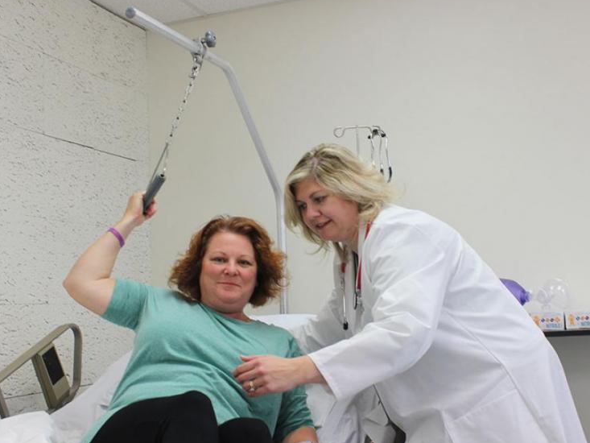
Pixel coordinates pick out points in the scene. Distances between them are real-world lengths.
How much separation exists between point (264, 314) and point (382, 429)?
1.29 m

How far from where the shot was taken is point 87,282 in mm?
1803

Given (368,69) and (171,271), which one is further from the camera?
(368,69)

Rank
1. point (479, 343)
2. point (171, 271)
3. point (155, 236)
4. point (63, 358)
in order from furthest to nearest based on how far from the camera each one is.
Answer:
point (155, 236), point (63, 358), point (171, 271), point (479, 343)

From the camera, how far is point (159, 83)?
3450 mm

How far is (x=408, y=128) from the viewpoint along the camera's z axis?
114 inches

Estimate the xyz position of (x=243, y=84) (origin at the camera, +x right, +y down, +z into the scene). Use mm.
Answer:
(-232, -618, 3233)

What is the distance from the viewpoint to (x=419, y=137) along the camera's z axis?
2877 millimetres

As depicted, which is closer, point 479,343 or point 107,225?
point 479,343

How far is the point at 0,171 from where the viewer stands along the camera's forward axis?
8.51ft

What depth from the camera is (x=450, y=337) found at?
171 centimetres

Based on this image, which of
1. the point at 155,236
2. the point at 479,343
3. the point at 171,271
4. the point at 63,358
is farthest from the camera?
the point at 155,236

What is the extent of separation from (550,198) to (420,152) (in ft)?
1.74

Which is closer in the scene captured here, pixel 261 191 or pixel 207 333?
pixel 207 333

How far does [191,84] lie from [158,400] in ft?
3.19

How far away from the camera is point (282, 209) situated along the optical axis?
9.49 feet

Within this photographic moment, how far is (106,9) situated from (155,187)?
166 cm

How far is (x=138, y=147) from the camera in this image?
336 cm

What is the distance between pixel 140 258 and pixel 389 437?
1.73 m

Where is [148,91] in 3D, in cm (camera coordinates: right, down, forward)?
(-71, -63, 347)

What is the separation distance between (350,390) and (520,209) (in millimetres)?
1433

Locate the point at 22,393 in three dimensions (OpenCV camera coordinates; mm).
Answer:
(-985, 621, 2575)

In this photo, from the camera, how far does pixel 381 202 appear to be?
187 cm
